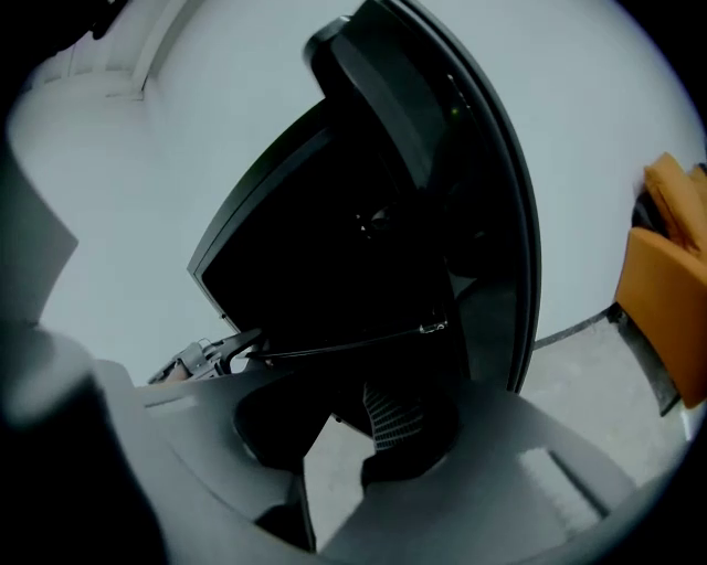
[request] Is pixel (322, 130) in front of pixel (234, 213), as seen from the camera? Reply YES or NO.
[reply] YES.
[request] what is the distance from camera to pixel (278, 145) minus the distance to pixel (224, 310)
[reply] -0.143 meters.
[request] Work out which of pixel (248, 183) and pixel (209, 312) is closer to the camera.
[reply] Pixel (248, 183).
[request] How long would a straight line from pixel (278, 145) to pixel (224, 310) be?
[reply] 0.274 meters.
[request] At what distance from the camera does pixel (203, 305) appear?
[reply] 0.646 meters.
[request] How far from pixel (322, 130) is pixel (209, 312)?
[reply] 0.929 meters.
